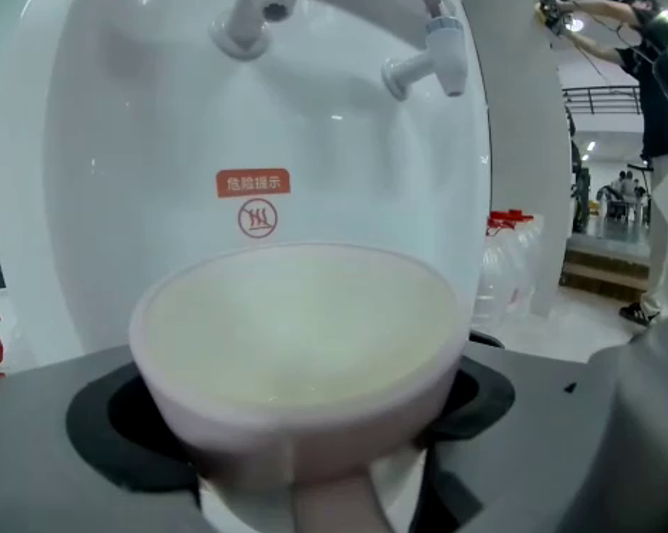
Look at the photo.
Estimate the camera's range to the spot at (485, 122). A rough figure will do. Spell it out.
Answer: fourteen centimetres
Which is at less depth: the spot at (429, 136) or the spot at (389, 50)?
Answer: the spot at (389, 50)
From this vantage point, how far off is the spot at (426, 91)? A rough figure will do. Spell it out.
Answer: thirteen centimetres
The spot at (468, 139) is further than the spot at (417, 80) by how much? A rough figure will do. Spell it out.
Answer: three centimetres
How much distance separates the camera from the spot at (434, 131)? A rough figure will do. Spell it out.
Answer: fourteen centimetres
